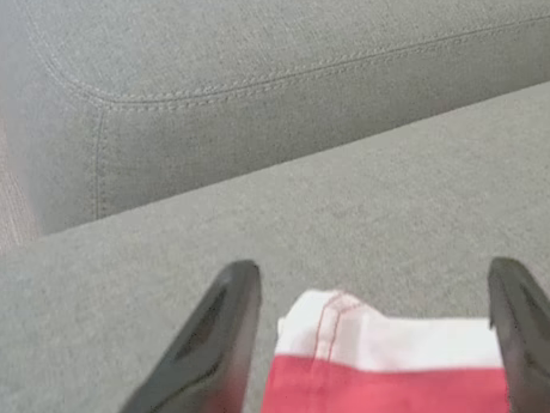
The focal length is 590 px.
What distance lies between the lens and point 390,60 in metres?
0.43

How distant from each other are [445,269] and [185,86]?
0.23 meters

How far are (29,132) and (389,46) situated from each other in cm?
26.5

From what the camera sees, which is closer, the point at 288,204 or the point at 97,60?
the point at 288,204

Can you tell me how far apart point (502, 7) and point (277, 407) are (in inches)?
16.52

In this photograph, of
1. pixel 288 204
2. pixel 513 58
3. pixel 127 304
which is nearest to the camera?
pixel 127 304

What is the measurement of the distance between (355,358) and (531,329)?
3.92 inches

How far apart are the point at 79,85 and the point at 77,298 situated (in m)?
0.21

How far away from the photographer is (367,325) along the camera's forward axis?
0.595 feet

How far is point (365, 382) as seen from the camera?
0.563 feet

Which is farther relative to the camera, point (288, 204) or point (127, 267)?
point (288, 204)

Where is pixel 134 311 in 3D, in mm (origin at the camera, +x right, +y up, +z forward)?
(-49, -38, 219)

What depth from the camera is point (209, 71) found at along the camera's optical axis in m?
0.40

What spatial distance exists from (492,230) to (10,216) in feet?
2.25

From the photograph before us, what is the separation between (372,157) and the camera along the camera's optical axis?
0.976ft

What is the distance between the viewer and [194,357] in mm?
84

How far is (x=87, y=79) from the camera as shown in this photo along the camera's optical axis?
40.2cm

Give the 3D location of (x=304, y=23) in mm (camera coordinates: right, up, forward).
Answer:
(22, 131, 426)

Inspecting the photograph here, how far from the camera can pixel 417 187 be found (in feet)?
0.88

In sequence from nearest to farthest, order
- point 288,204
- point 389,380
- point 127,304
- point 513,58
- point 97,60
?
point 389,380 → point 127,304 → point 288,204 → point 97,60 → point 513,58

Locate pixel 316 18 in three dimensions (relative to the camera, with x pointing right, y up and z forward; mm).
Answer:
(31, 136, 429)

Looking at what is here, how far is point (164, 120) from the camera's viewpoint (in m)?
0.39

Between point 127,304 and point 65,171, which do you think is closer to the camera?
point 127,304
